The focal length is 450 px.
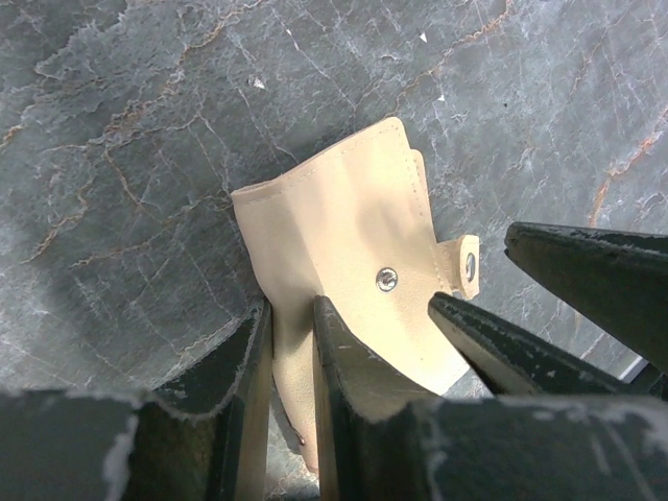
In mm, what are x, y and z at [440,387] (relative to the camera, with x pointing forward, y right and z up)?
(187, 43, -56)

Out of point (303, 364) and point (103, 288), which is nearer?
point (103, 288)

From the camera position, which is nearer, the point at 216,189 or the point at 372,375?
the point at 372,375

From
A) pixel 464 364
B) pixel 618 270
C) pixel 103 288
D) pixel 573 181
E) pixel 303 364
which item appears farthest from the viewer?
pixel 573 181

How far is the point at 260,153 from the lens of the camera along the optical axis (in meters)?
0.14

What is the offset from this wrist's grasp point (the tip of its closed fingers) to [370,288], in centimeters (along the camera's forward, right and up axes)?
(0.9, 2.6, 0.6)

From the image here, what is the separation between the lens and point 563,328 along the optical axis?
249 mm

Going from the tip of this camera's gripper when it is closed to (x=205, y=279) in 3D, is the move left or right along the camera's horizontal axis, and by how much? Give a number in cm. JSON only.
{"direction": "left", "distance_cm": 2.6}

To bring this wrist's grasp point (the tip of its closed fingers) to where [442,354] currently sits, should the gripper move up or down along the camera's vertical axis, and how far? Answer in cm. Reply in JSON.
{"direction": "down", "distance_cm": 2.2}

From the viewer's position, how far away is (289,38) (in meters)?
0.14

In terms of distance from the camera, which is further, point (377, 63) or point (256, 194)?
point (377, 63)

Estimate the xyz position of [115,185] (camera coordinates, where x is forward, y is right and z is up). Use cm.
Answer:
(12.2, -6.2, 1.8)

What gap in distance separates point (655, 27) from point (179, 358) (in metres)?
0.30

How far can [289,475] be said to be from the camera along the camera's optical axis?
16.6 centimetres

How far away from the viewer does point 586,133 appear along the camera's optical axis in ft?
0.78

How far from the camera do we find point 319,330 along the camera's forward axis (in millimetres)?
114

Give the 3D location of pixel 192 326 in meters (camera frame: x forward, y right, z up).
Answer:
(0.139, -0.045, -0.024)

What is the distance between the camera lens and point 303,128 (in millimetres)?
152

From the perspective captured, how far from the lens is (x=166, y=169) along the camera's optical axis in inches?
5.09

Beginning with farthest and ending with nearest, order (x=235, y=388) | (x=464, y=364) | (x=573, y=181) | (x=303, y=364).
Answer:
(x=573, y=181)
(x=464, y=364)
(x=303, y=364)
(x=235, y=388)

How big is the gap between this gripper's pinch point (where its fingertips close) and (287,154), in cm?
5.1

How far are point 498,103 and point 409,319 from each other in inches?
4.08

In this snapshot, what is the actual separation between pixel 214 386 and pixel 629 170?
0.27 metres

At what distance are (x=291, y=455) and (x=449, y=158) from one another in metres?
0.13

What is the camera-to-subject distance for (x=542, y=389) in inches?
3.35

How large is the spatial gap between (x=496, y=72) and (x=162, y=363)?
17.6 cm

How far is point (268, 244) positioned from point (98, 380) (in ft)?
0.21
